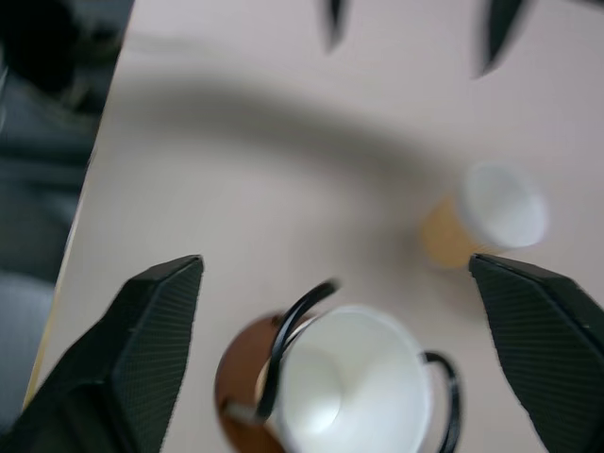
Which object lies further away from the lens, the spot at 571,303 or the spot at 94,147?
Answer:
The spot at 94,147.
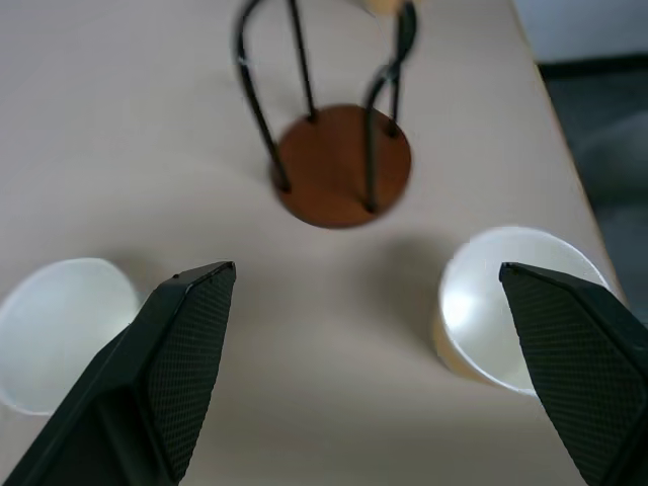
Which object lies further away from the lens, the spot at 392,314 or the spot at 26,281?
Answer:
The spot at 392,314.
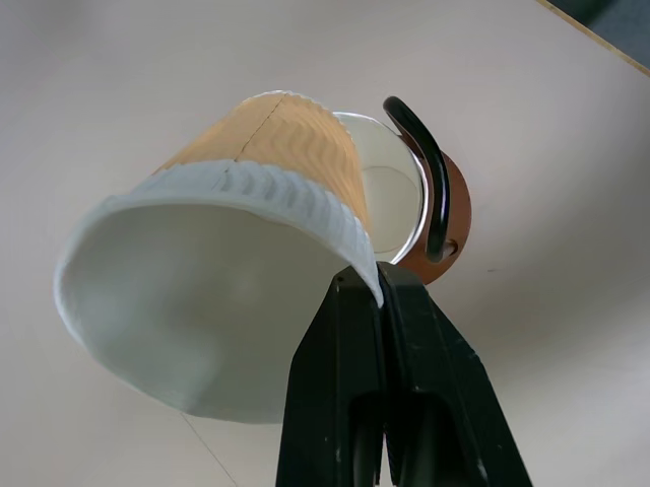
Which object lies further away from the lens, the spot at 294,177 or the spot at 579,53?
Answer:
The spot at 579,53.
